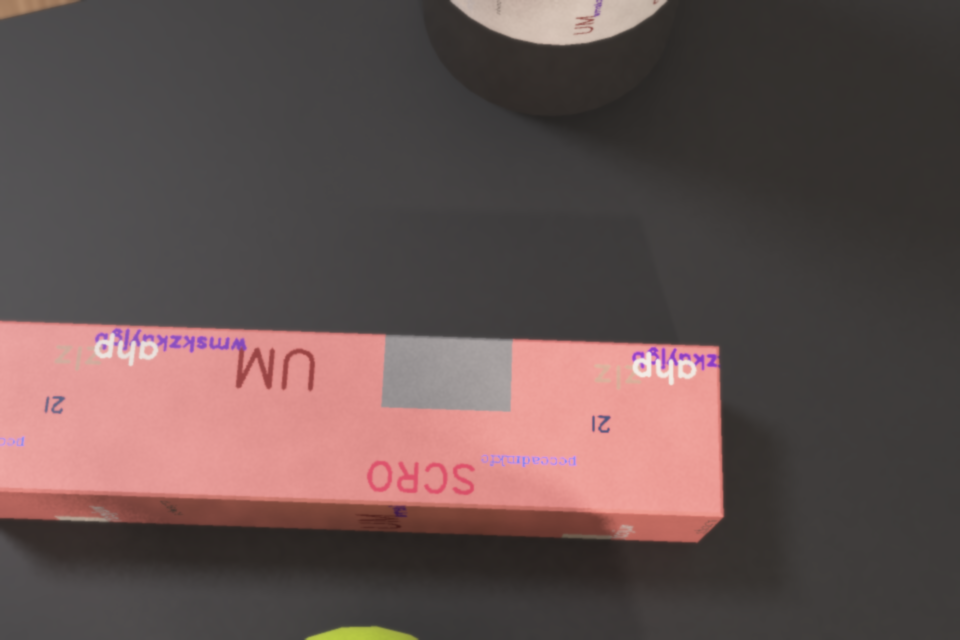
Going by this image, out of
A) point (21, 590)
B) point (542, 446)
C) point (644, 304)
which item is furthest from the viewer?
point (644, 304)

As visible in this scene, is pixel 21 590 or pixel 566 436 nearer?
pixel 566 436

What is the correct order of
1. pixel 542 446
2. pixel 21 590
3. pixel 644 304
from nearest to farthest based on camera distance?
pixel 542 446 → pixel 21 590 → pixel 644 304

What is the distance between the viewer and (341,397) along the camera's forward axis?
31.6 cm

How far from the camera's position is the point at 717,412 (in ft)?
1.035

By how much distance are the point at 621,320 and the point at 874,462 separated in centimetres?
7.8

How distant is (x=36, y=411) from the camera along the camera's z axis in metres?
0.314

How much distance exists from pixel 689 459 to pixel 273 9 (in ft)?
0.620

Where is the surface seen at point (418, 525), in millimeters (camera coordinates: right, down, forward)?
(-16, 52, 333)

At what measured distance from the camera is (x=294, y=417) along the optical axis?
31.4cm

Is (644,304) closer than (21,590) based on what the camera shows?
No

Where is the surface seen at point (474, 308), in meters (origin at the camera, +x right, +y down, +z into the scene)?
(-0.002, -0.003, 0.364)

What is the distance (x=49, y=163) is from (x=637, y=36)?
0.563ft

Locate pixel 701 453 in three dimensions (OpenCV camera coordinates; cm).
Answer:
(5.3, 3.2, 31.2)

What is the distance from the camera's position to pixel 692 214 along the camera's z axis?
14.72 inches

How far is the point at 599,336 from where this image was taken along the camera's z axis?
0.362m

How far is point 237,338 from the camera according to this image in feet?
1.051

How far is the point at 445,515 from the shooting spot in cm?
31.8

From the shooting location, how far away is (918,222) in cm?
37.4

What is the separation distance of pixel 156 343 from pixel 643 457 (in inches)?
4.79

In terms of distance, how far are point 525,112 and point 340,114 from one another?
54 millimetres

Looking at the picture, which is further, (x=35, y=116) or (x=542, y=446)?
(x=35, y=116)

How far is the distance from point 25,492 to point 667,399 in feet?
0.507
